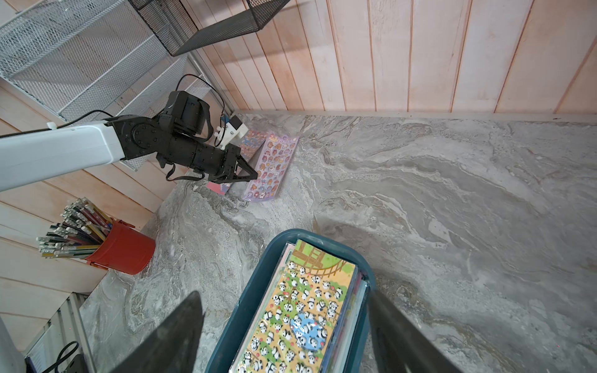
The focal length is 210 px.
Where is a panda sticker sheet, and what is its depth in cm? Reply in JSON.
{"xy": [287, 343], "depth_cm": 26.5}
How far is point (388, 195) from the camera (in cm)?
36.4
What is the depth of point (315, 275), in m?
0.298
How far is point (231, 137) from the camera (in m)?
0.451
